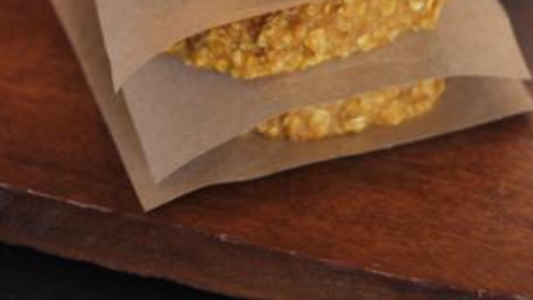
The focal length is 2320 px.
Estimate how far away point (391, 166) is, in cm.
52.3
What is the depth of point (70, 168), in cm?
51.7
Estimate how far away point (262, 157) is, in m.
0.519
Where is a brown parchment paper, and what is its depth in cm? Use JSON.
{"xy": [253, 147], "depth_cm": 52.2}
